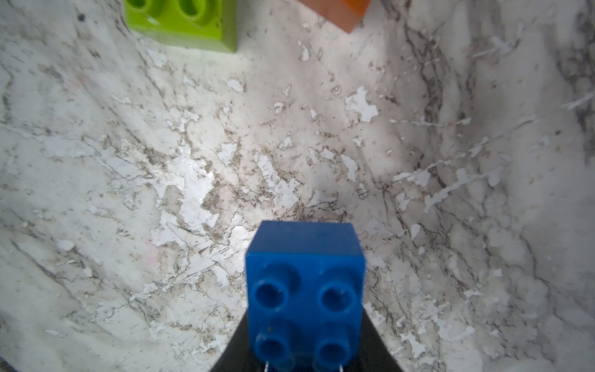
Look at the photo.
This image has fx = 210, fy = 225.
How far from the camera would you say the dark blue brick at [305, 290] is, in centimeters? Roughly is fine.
Approx. 6 centimeters
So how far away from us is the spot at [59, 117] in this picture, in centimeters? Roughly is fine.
Approx. 9 centimeters
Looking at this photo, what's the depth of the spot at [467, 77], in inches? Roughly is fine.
Approx. 4 inches
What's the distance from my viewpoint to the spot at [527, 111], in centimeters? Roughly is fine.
Approx. 10 centimeters
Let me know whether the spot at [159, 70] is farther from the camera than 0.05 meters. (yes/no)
Yes
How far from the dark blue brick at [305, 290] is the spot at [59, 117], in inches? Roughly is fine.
Approx. 5 inches
